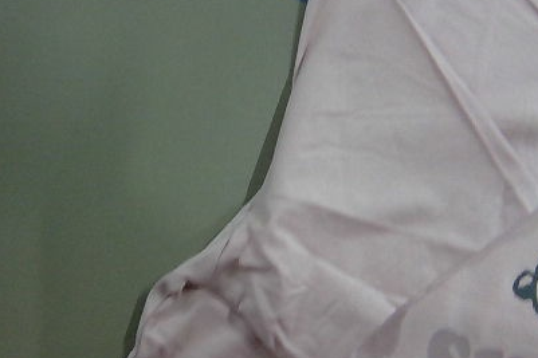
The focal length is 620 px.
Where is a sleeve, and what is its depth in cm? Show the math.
Position in the image: (396, 179)
Endpoints: (282, 129), (536, 210)
Size in the image = √((536 − 282)² + (210 − 129)²) = 267 px
Physical size ≈ 15.4 cm
Depth = focal length × physical size / size in the image = 620 × 15.4 / 267 = 35.8 cm
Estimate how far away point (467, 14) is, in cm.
37.7
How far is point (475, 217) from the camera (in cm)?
35.1
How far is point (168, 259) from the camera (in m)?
0.326
